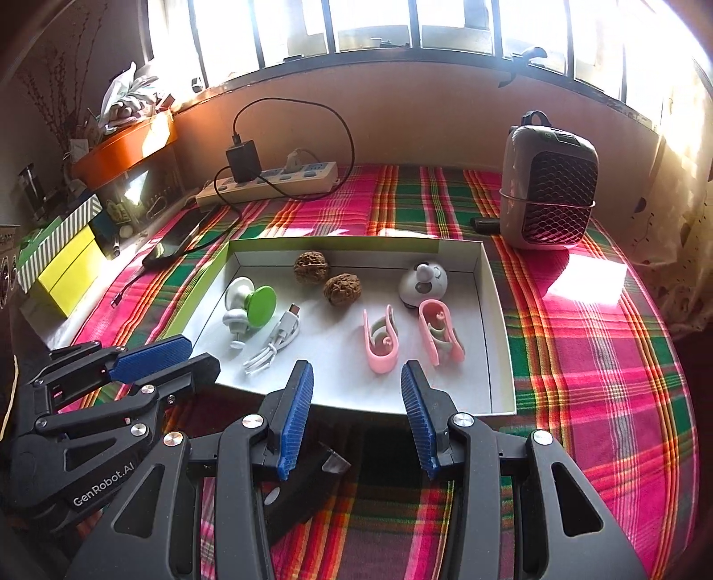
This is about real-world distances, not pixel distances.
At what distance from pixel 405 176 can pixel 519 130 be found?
0.235 m

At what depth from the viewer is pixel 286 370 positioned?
18.7 centimetres

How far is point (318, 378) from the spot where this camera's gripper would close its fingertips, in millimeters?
60

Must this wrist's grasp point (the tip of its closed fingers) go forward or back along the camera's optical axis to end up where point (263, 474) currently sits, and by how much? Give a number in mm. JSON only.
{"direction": "back", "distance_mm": 65}

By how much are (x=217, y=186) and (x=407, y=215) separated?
0.352 m

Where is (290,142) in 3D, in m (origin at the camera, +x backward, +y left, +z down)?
(-0.450, 0.122, -0.295)

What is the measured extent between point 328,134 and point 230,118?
0.211m

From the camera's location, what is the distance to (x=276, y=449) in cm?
7.0

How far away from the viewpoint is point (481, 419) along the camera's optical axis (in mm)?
121

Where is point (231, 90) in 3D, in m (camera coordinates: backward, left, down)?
(-0.381, 0.242, -0.408)

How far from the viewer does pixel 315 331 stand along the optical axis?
0.209 meters

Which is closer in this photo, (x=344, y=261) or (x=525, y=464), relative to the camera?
(x=525, y=464)

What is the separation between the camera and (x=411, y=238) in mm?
219

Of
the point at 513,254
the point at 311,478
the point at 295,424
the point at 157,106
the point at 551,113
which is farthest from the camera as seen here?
the point at 157,106

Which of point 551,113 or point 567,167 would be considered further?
point 551,113

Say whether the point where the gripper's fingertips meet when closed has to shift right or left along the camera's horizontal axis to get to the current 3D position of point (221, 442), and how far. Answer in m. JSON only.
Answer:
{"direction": "left", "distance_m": 0.040}

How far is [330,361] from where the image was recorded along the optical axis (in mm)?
189

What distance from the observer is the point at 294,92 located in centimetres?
37.7

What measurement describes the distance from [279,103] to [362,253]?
382mm

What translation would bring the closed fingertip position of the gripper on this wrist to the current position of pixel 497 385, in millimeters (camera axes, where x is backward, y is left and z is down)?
(-19, -88, 17)

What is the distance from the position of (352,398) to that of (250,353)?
0.088 m

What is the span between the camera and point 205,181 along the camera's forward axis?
529mm

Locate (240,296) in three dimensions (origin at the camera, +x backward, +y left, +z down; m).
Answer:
(-0.208, 0.092, -0.002)

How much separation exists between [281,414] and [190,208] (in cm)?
52.1

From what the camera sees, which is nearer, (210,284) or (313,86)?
(210,284)

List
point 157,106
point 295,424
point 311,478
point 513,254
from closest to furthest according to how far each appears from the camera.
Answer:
1. point 295,424
2. point 311,478
3. point 513,254
4. point 157,106

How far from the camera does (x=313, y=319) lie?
0.711ft
